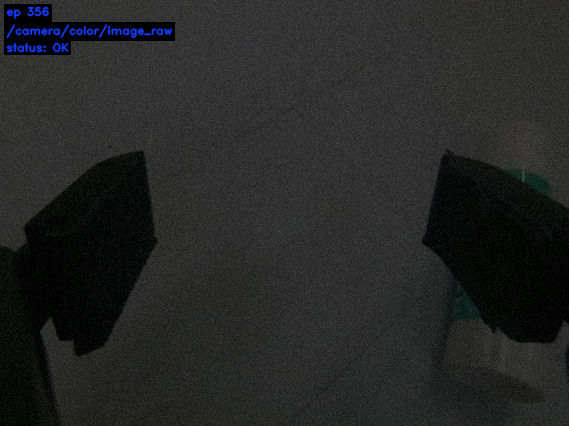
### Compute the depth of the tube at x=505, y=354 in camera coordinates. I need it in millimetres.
110

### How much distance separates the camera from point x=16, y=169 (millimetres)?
142

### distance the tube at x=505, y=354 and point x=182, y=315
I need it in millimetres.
96

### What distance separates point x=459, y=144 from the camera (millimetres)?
173

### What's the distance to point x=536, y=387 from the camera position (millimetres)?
107

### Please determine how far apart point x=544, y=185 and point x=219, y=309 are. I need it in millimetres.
117

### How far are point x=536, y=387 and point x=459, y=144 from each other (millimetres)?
102

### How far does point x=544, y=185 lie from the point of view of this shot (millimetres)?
134

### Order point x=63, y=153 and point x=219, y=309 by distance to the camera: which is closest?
point x=219, y=309

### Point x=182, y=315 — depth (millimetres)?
124

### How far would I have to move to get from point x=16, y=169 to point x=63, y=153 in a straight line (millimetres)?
17

